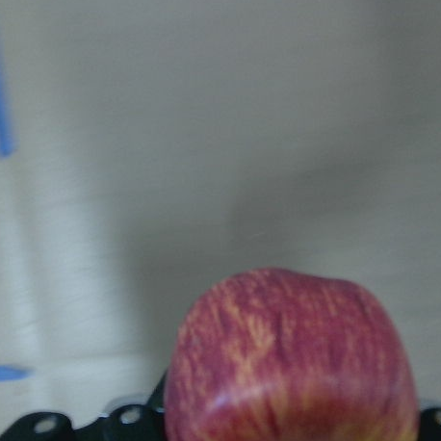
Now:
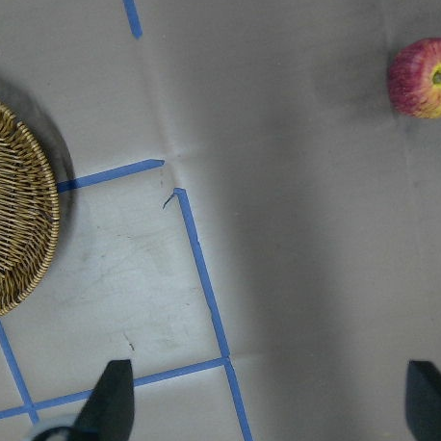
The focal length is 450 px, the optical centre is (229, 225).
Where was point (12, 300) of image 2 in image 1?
out of view
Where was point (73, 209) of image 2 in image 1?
out of view
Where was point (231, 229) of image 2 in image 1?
out of view
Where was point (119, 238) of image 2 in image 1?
out of view
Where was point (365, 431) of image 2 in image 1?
out of view
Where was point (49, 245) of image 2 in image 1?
out of view
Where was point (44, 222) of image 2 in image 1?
out of view
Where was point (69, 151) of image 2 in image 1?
out of view
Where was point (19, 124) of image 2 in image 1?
out of view
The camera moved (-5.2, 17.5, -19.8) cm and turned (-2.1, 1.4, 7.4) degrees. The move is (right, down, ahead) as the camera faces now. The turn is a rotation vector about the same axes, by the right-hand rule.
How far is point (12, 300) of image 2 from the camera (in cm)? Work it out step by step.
In image 1: out of view, so can't triangulate
Depth by eye ≈ 45.6 cm
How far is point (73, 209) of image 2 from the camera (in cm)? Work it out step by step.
In image 1: out of view, so can't triangulate
Depth by eye ≈ 47.4 cm
